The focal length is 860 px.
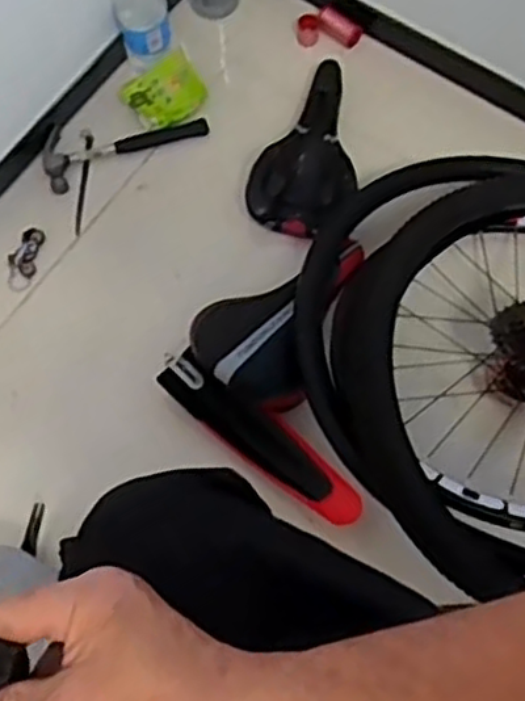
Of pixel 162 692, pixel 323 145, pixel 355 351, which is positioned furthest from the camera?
pixel 323 145

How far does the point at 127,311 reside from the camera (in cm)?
110.2

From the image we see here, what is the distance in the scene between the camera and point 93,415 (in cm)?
104.2

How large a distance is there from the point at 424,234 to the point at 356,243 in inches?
3.31

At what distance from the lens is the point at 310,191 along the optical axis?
1111 millimetres

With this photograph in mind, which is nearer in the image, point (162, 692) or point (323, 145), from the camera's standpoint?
point (162, 692)

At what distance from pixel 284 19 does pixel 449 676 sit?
44.13 inches

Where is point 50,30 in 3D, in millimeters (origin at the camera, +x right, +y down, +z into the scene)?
(-270, -406, 1116)

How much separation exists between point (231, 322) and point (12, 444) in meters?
0.310

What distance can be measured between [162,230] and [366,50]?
39.5 cm

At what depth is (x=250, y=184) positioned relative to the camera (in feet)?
3.728

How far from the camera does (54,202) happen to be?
1169mm

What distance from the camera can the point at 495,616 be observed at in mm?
318

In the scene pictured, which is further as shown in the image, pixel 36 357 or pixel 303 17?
pixel 303 17

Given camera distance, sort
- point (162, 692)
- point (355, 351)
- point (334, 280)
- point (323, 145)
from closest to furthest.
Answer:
1. point (162, 692)
2. point (355, 351)
3. point (334, 280)
4. point (323, 145)

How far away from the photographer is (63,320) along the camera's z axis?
1106 millimetres

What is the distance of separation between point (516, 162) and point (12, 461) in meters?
0.726

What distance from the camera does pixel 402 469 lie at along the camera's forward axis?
857mm

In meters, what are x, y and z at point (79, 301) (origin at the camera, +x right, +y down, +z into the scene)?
(-0.238, -0.063, 1.117)

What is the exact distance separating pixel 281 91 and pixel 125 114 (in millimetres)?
267

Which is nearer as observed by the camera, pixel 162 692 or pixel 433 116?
pixel 162 692

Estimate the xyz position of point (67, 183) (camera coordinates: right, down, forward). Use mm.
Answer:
(-265, -227, 1179)

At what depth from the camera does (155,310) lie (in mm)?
1099
